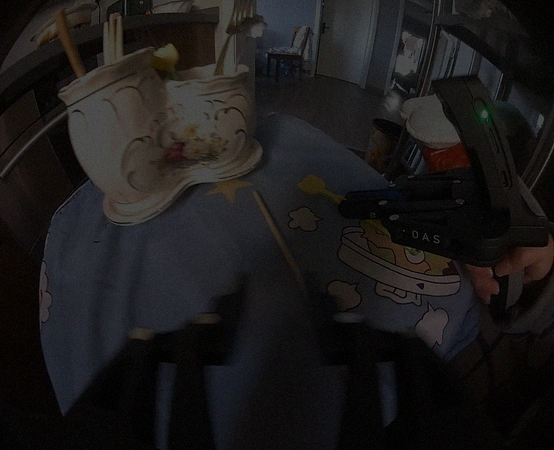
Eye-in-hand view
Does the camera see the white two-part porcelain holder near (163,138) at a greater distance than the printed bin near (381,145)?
No.
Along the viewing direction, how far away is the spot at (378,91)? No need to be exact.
2737 mm.
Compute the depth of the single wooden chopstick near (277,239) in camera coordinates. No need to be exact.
182 mm.
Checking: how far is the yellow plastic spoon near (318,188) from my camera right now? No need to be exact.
222 mm.
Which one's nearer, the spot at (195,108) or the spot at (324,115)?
The spot at (195,108).
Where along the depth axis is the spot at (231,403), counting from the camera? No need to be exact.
99 mm.
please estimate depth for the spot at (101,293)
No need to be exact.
130 mm.
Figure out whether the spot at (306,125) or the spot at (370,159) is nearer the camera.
The spot at (306,125).
